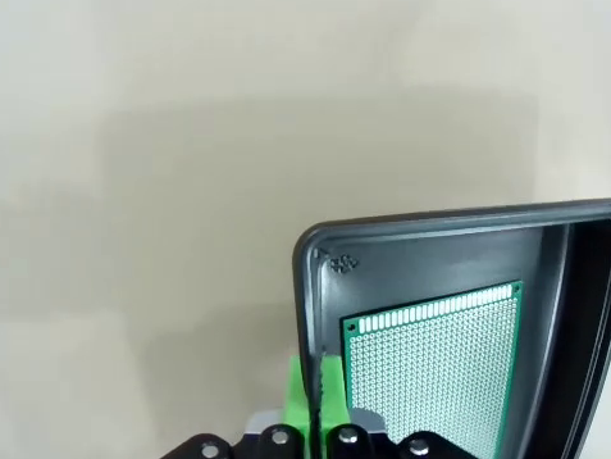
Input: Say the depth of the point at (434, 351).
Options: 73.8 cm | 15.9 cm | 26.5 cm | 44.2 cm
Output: 15.9 cm
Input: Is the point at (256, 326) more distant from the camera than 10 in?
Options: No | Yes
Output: No
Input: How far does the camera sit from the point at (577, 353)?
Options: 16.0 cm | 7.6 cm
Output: 16.0 cm
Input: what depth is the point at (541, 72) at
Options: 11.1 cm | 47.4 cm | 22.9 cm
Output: 22.9 cm
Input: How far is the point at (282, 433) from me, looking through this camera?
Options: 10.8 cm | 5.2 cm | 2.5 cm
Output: 10.8 cm
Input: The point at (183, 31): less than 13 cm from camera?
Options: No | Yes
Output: No
